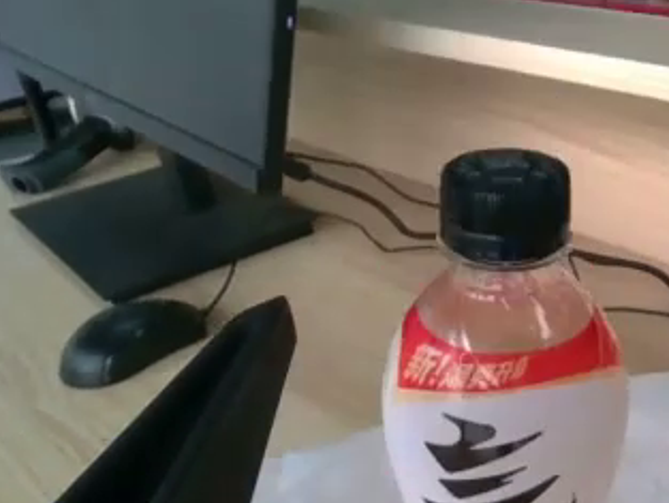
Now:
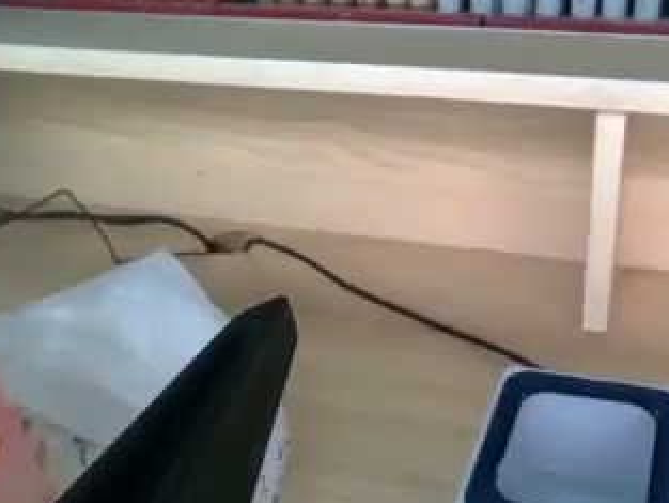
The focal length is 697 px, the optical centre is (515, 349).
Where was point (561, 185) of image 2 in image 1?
out of view
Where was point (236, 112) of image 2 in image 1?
out of view
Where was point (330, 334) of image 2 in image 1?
out of view
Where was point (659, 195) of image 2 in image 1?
out of view
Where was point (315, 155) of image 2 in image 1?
out of view
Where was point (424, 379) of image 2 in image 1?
out of view
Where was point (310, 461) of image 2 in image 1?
out of view
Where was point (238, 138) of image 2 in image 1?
out of view
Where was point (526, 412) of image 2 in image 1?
out of view
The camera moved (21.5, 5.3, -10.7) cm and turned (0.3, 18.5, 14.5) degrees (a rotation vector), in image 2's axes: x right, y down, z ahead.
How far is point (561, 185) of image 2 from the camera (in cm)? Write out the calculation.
Match in image 1: out of view, so can't triangulate
Estimated depth ≈ 54.7 cm
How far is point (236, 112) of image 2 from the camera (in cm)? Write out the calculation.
Match in image 1: out of view, so can't triangulate
Estimated depth ≈ 58.7 cm
